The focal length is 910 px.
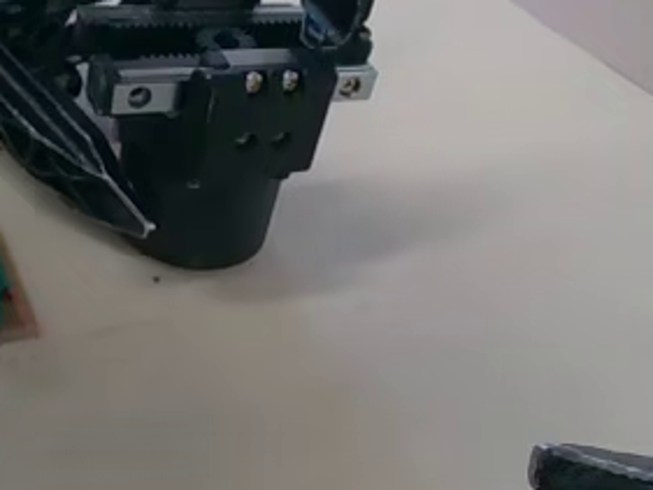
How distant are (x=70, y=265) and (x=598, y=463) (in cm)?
18.4

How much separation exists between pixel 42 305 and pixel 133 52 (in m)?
0.069

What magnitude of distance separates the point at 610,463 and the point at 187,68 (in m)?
0.160

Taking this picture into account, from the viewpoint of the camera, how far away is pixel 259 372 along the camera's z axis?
0.769 ft

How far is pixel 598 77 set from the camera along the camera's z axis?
0.415 meters

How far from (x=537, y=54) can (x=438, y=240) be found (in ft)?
0.503

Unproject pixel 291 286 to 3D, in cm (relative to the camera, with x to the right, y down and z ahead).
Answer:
(-1.0, 1.2, 26.3)

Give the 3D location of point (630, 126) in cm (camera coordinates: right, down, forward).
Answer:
(11.8, -4.5, 38.8)

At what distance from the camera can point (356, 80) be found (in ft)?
0.831

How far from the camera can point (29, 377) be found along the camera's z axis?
0.699 feet

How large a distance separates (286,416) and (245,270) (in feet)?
0.178

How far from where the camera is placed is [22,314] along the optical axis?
22.9 cm

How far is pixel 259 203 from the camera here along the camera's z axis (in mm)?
255

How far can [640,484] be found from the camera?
86mm

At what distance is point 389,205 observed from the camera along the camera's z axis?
0.306 meters

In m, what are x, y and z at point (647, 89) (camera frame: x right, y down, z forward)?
(0.132, -0.063, 0.415)

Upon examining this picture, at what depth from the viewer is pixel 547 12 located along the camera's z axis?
1.484ft
